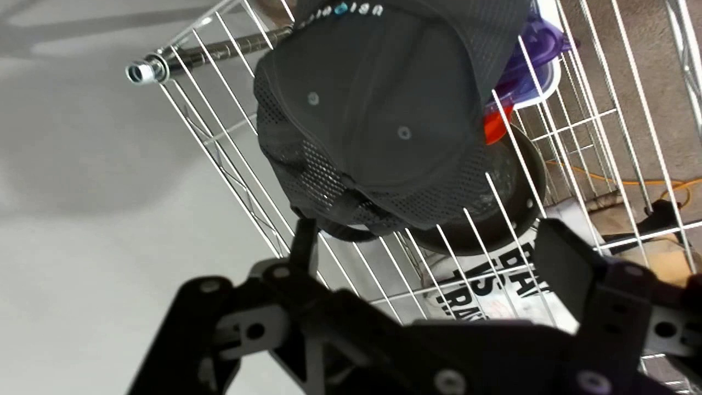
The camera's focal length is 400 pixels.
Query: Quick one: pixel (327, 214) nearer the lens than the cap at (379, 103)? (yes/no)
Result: no
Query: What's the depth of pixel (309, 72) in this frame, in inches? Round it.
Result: 10in
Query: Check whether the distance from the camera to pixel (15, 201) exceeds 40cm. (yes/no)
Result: yes
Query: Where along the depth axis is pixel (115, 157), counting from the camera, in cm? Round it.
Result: 67cm
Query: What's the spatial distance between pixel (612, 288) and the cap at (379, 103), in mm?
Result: 174mm
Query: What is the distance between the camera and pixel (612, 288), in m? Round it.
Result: 0.10m
